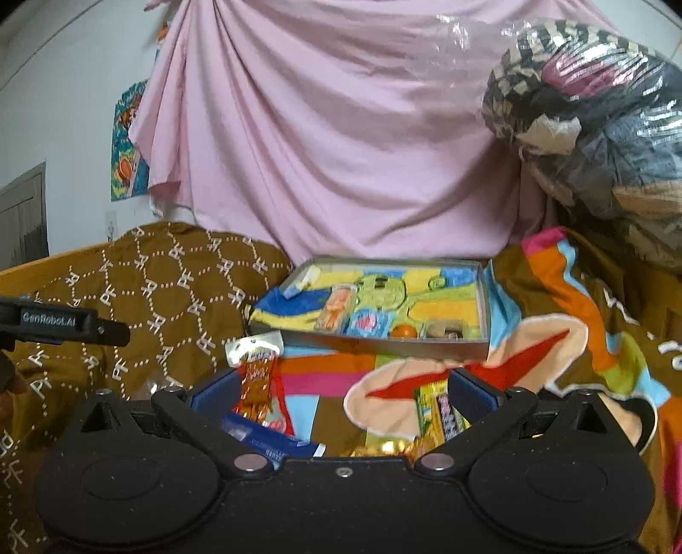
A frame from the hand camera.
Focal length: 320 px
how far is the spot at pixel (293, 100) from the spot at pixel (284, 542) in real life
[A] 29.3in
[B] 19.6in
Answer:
[A] 29.3in
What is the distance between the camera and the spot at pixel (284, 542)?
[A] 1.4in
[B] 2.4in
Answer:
[A] 1.4in
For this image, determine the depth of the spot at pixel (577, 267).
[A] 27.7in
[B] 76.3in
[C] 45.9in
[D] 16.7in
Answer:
[D] 16.7in
